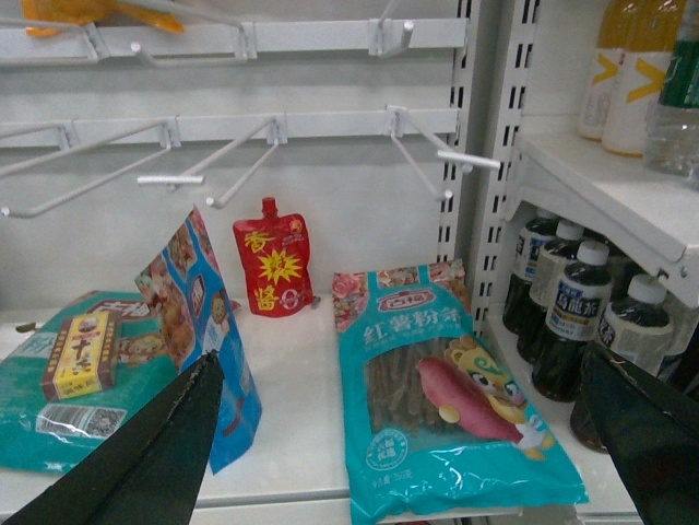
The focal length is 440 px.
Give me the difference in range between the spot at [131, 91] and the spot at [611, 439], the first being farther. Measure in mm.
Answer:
The gap is 437 millimeters.
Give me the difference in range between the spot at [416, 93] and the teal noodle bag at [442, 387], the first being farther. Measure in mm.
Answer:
The gap is 109 millimeters.
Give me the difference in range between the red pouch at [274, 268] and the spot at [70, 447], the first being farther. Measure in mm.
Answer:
The gap is 209 millimeters.
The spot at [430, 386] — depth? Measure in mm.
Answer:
That's 446 millimeters.
